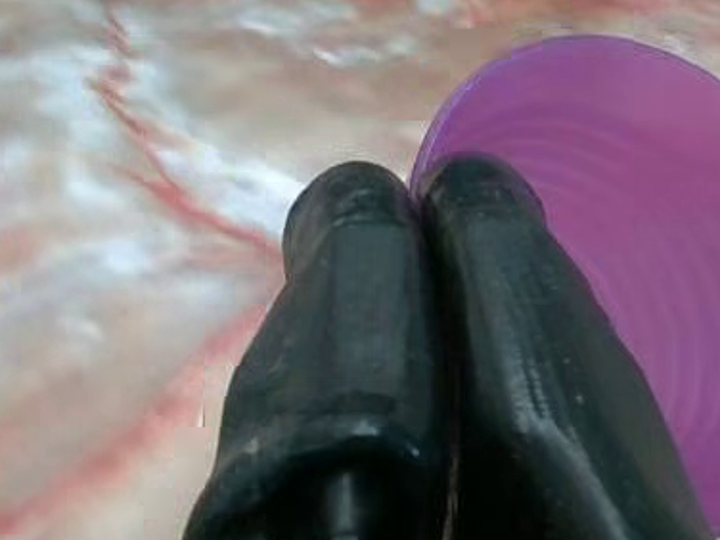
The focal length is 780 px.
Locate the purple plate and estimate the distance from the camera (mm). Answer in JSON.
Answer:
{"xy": [676, 276], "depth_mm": 146}

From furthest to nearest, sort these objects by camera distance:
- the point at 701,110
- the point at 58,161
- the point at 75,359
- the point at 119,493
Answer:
the point at 58,161 > the point at 75,359 > the point at 119,493 > the point at 701,110

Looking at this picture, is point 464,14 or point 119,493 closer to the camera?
point 119,493

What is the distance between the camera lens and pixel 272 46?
1.537 ft

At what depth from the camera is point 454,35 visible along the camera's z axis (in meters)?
0.487

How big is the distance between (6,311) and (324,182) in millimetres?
215

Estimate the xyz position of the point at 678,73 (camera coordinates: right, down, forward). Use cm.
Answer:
(5.5, -3.4, 13.2)

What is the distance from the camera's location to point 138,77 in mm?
433

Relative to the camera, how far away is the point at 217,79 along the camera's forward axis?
431 millimetres

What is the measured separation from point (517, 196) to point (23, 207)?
0.292 meters

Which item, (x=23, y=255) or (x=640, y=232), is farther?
(x=23, y=255)

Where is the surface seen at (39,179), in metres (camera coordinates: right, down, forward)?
(-0.143, -0.041, 0.350)

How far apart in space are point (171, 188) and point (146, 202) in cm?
1.4

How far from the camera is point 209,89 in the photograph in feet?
1.387

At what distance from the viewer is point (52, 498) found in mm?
221

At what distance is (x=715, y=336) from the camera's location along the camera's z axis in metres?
0.141

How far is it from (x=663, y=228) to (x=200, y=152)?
0.866 ft

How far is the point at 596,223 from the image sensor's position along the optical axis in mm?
148
